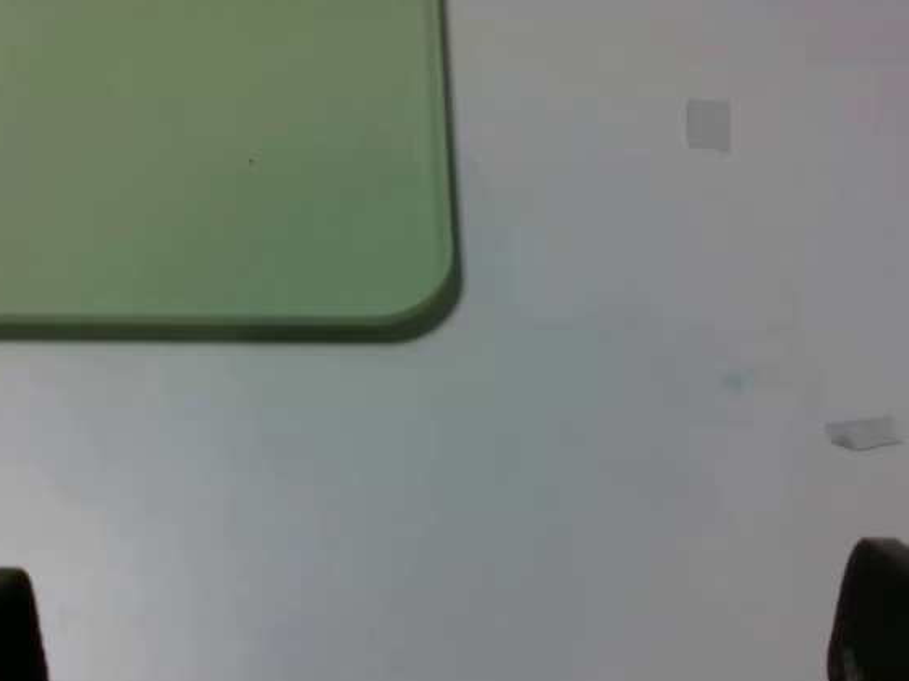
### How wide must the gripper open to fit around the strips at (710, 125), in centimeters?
Approximately 2.0 cm.

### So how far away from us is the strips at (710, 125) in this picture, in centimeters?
It's roughly 46.8 cm from the lens.

